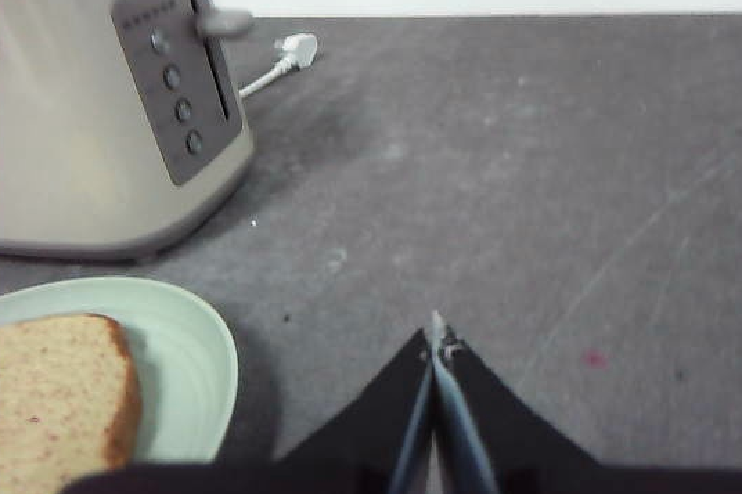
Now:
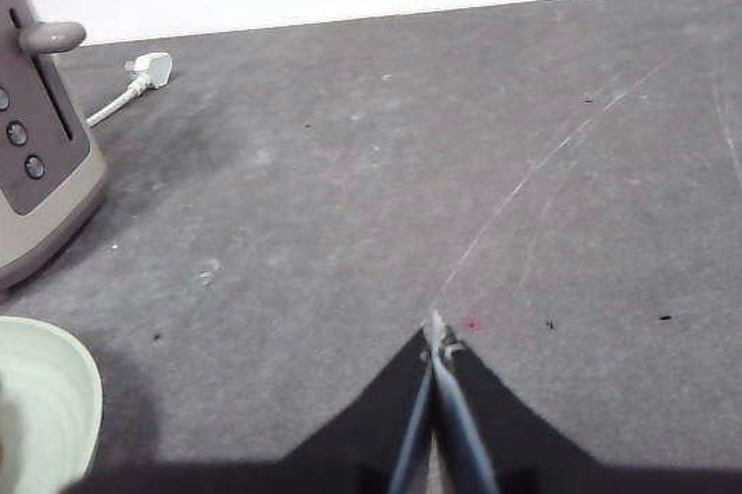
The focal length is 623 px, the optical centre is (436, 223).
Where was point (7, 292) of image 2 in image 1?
[156, 254]
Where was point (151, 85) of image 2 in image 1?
[296, 65]
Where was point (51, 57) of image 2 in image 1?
[220, 40]
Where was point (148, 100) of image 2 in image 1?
[292, 80]
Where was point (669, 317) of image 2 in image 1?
out of view
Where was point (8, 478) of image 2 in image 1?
[146, 435]
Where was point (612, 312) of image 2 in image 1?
out of view
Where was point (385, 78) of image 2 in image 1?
[521, 82]
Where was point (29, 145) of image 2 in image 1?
[192, 122]
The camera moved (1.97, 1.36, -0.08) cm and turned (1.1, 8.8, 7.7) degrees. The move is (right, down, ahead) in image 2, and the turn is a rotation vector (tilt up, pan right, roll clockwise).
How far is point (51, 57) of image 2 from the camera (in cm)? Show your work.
In image 1: (220, 40)
Lens distortion: small
Corrected for the turn = (220, 40) rotated by (-1.1, -8.8, -7.7) degrees = (83, 79)
Shift in x = 83 − 51 = 32 px
Pixels from centre = 83 − 436 = -353 px
Depth = (focal length × move right − pixels from centre × move ahead) / shift = (623 × 1.97 − (-353) × (-0.08)) / 32 = (1227.31 − 28.24) / 32 = 1199.07 / 32 = 37.5 cm
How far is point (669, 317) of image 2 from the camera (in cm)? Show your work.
In image 1: out of view, so can't triangulate
Depth by eye ≈ 29.2 cm
